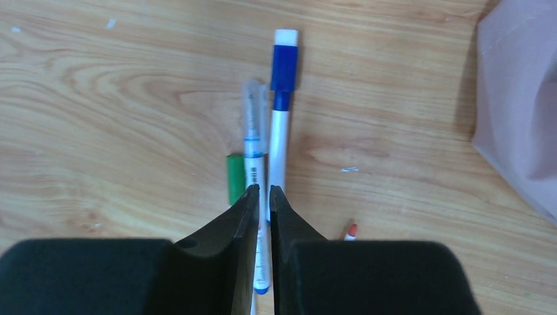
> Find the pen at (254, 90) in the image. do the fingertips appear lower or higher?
lower
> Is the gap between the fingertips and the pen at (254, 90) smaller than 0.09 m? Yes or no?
yes
